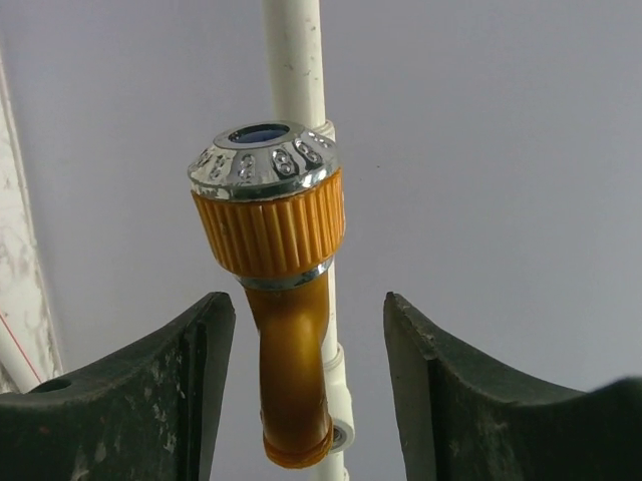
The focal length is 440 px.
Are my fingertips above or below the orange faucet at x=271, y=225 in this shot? In the shot, the fingertips are below the orange faucet at x=271, y=225.
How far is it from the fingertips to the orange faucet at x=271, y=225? Distance is 5.4 cm.
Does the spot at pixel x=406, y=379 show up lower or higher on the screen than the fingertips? In the frame, the spot at pixel x=406, y=379 appears lower than the fingertips.
